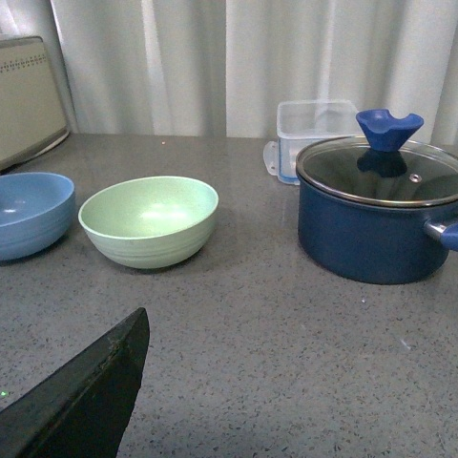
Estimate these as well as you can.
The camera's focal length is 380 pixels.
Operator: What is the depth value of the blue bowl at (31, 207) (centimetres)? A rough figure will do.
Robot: 44 cm.
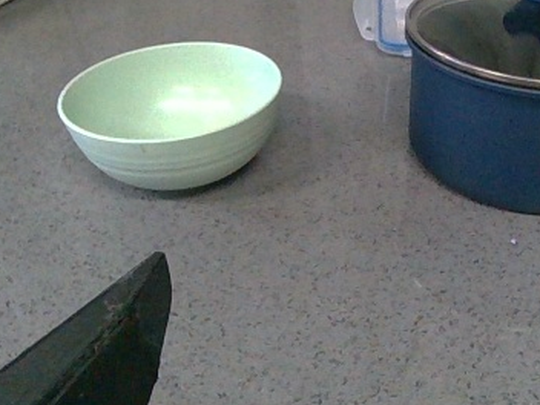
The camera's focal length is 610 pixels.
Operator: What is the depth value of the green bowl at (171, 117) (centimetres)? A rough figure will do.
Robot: 43 cm.
